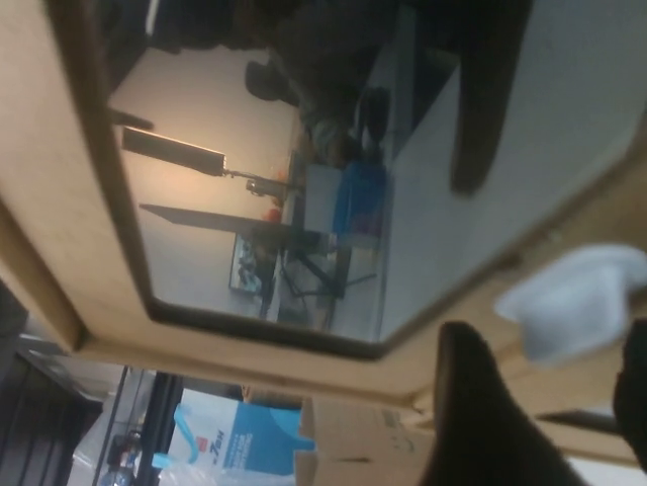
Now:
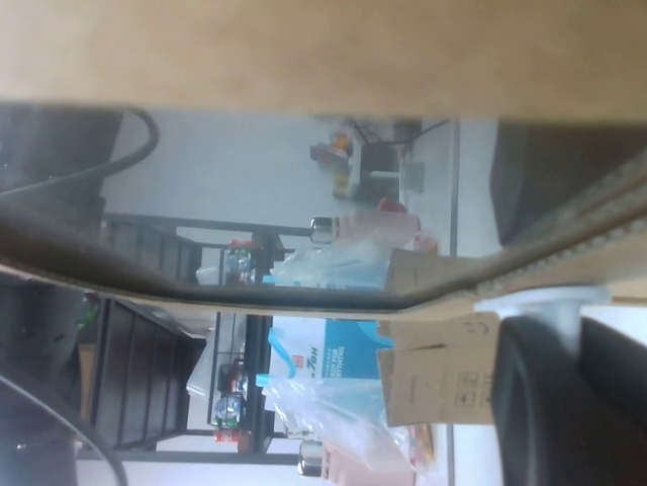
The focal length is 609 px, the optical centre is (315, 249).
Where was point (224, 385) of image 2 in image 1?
[114, 457]
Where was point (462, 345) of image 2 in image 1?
[387, 462]
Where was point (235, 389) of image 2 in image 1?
[124, 463]
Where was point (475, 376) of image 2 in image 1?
out of view
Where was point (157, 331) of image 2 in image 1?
[50, 388]
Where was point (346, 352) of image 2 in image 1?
[253, 441]
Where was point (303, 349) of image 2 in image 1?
[209, 432]
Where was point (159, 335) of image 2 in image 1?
[52, 392]
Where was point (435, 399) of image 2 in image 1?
out of view
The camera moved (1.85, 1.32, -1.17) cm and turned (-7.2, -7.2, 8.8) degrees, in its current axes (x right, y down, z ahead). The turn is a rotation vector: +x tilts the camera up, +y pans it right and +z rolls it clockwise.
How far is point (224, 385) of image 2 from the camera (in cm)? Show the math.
Same point in image 1: (114, 457)
Lens distortion: small
With the camera's turn undone = (114, 457) rotated by (7.2, 7.2, -8.8) degrees = (227, 391)
Parallax in y = 391 − 385 = 6 px, too small to triangulate
Estimated depth ≈ 197.7 cm
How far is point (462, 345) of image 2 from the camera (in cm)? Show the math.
Same point in image 1: (387, 462)
Lens distortion: small
With the camera's turn undone = (387, 462) rotated by (7.2, 7.2, -8.8) degrees = (488, 365)
Parallax in x = 488 − 462 = 26 px
Pixels from centre = 488 − 315 = 173 px
Depth = (focal length × move right − pixels from centre × move ahead) ÷ parallax = (609 × 1.85 − 173 × (-1.17)) ÷ 26 = (1126.65 − (-202.41)) ÷ 26 = 1329.06 ÷ 26 = 51.1 cm
